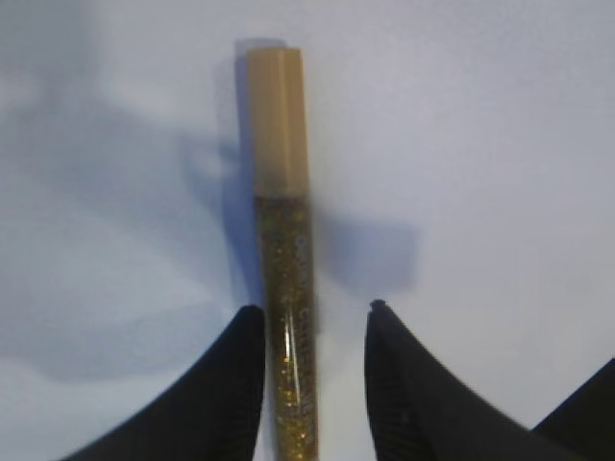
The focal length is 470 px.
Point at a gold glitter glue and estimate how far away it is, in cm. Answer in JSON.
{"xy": [285, 288], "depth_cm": 12.0}
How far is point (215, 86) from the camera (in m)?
0.11
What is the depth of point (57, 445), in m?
0.14
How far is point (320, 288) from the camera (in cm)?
13.4
